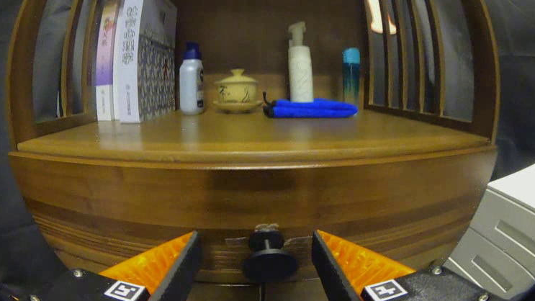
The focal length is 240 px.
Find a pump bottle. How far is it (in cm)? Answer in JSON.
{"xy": [300, 63], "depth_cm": 39.9}
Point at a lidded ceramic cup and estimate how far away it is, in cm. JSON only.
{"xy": [237, 88], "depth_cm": 36.8}
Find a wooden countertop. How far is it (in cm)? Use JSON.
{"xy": [250, 138], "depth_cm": 21.0}
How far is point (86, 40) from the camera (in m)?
0.264
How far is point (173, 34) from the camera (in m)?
0.403
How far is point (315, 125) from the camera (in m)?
0.277
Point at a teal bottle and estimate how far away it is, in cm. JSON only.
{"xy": [350, 75], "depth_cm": 40.1}
